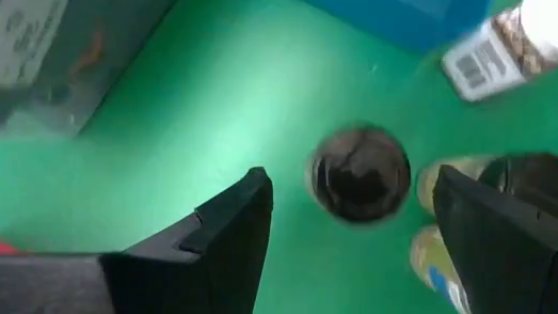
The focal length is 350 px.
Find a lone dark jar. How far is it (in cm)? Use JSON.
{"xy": [361, 174], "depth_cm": 14.6}
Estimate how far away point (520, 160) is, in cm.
15.9
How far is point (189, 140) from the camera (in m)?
0.248
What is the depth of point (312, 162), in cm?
25.4
